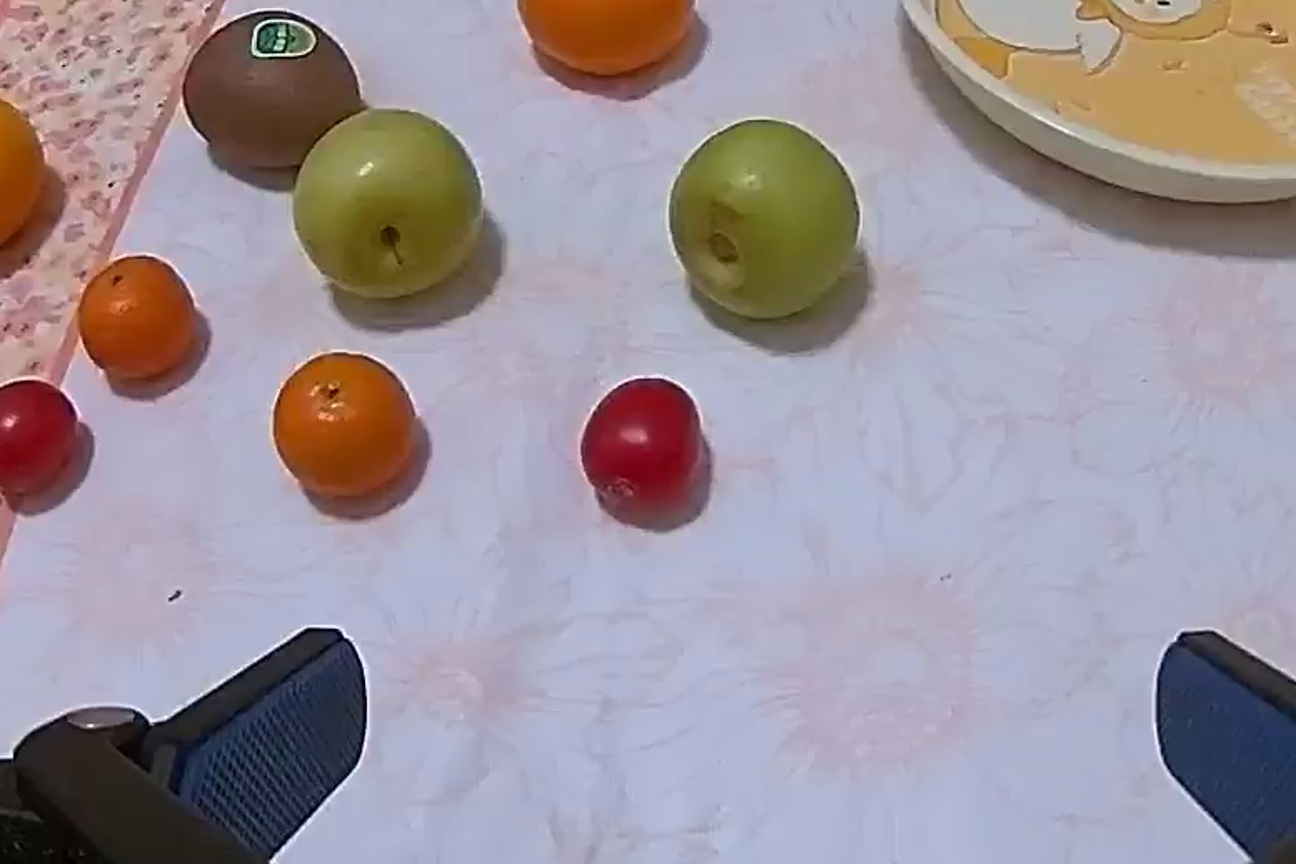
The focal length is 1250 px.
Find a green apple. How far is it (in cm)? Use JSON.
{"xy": [766, 221], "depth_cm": 32.0}
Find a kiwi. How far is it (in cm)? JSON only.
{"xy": [266, 85], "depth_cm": 36.4}
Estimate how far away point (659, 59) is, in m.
0.42
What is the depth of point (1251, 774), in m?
0.11
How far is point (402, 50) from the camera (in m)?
0.42
